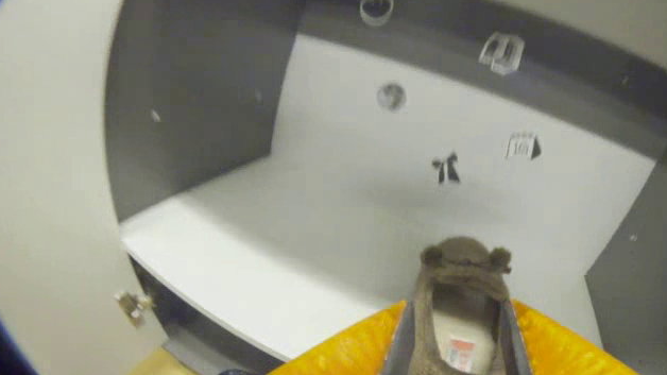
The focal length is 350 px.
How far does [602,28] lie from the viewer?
0.798 ft

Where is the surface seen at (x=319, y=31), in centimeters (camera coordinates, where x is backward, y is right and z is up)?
(-42.3, -3.6, 23.5)

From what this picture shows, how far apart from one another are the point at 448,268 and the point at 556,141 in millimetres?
227

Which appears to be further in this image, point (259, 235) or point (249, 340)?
point (259, 235)

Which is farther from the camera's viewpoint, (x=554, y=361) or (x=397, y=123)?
(x=397, y=123)

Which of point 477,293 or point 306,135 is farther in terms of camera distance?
point 306,135

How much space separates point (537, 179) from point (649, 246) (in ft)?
0.54

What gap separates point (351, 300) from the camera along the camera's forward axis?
0.983 feet

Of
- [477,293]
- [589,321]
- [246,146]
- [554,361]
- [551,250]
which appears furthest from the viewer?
[246,146]

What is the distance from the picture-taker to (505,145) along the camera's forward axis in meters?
0.36

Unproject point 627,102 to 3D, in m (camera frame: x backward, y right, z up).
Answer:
(-0.257, 0.313, 0.110)

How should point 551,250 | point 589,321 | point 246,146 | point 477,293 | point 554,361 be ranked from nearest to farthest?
point 554,361 < point 477,293 < point 589,321 < point 551,250 < point 246,146

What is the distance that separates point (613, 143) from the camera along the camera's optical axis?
0.28 metres

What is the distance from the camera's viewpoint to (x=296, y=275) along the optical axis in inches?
12.52

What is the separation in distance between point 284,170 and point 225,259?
21.7 centimetres

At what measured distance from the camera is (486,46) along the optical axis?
1.069 feet

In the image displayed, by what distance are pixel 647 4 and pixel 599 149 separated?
21.5cm

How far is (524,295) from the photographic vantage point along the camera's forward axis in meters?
0.35

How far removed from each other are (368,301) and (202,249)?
173 mm

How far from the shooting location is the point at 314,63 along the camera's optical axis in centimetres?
44.3

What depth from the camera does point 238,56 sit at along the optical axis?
36.3cm

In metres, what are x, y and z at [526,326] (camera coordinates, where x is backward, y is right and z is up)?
(-0.111, 0.072, -0.067)

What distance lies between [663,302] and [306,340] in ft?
0.99
